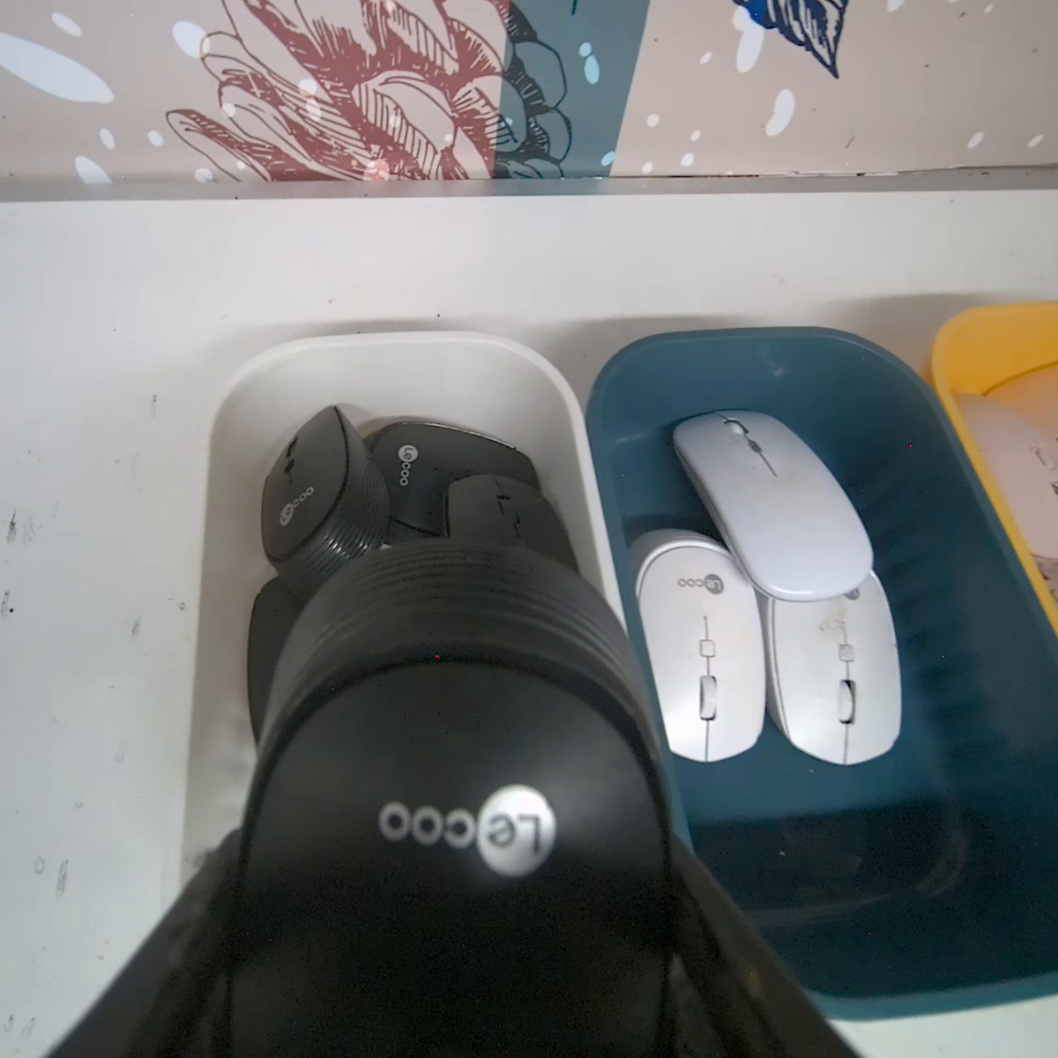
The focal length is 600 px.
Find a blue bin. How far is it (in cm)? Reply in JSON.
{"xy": [937, 875], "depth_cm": 24.8}
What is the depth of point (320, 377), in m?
0.281
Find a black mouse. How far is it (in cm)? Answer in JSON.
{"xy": [502, 512], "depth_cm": 25.4}
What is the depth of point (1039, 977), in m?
0.186
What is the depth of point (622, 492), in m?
0.313
